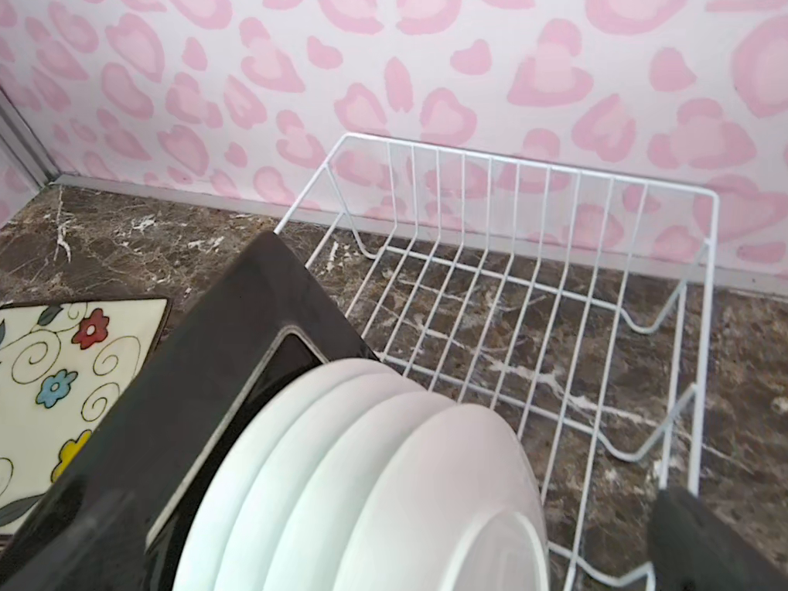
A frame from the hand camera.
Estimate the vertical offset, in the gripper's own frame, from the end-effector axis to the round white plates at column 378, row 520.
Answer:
The gripper should go 115 mm down.
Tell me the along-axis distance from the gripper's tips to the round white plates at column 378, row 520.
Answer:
The round white plates at column 378, row 520: 81 mm.
